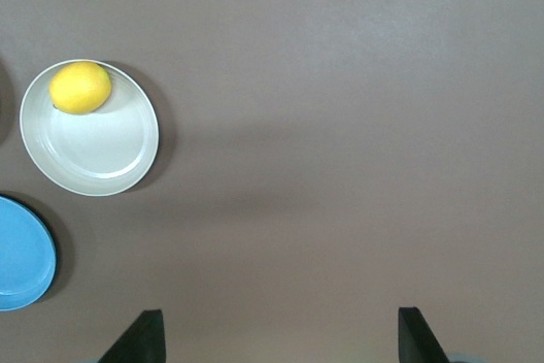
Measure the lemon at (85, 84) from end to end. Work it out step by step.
Physical span ≈ 7.9 cm
Endpoints: (52, 101), (107, 74)
Span in the image = √((107 - 52)² + (101 - 74)²) = 61 px
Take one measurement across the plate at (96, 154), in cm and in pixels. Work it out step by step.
Physical span ≈ 19.2 cm
Endpoints: (44, 172), (134, 82)
Span in the image = √((134 - 44)² + (172 - 82)²) = 127 px
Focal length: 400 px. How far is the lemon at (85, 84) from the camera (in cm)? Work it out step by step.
Distance = focal length · physical span / span in the image = 400 · 7.9 / 61 = 51.8 cm
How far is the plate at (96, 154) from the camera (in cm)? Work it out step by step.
Distance = focal length · physical span / span in the image = 400 · 19.2 / 127 = 60.5 cm
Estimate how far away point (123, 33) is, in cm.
56.4
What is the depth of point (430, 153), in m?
0.606
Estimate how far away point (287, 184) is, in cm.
61.8
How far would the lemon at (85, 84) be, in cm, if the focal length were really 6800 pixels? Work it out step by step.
Distance = focal length · physical span / span in the image = 6800 · 7.9 / 61 = 880.7 cm
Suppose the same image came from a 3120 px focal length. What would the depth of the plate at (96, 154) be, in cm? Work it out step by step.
Distance = focal length · physical span / span in the image = 3120 · 19.2 / 127 = 471.7 cm
